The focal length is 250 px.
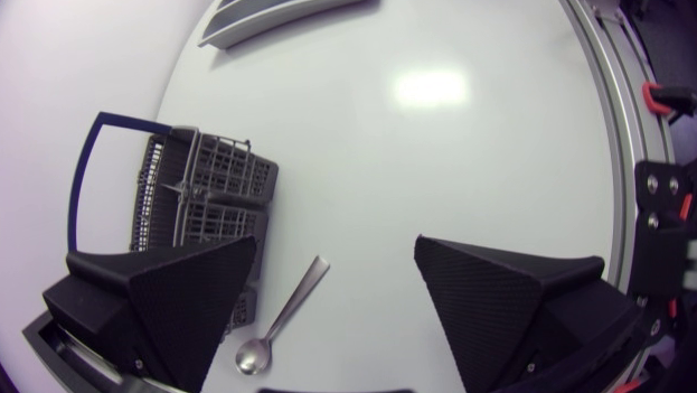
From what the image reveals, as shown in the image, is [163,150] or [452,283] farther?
[163,150]

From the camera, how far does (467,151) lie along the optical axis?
20.2cm

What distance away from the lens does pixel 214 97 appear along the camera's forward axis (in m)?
0.389

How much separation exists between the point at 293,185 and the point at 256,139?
0.314 ft

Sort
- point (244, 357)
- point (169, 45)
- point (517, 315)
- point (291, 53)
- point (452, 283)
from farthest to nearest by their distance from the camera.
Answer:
point (169, 45), point (291, 53), point (244, 357), point (452, 283), point (517, 315)

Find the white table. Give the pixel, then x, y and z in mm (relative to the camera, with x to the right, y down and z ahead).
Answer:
(469, 165), at (104, -25, 200)

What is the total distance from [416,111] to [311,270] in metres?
0.189

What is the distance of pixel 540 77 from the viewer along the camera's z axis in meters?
0.173

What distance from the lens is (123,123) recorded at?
0.537ft

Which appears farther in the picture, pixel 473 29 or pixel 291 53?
pixel 291 53

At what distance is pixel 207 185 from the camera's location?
0.664ft

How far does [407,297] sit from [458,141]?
143 millimetres

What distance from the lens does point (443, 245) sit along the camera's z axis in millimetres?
83

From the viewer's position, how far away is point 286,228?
0.896 ft

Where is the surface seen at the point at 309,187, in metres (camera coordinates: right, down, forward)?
(-0.041, -0.009, 0.267)

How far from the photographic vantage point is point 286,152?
0.946ft

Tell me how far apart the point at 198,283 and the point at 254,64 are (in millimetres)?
389

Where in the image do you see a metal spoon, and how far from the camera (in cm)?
[284, 316], 25.5 cm

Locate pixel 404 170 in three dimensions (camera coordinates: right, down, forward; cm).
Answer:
(5.1, -2.3, 22.6)
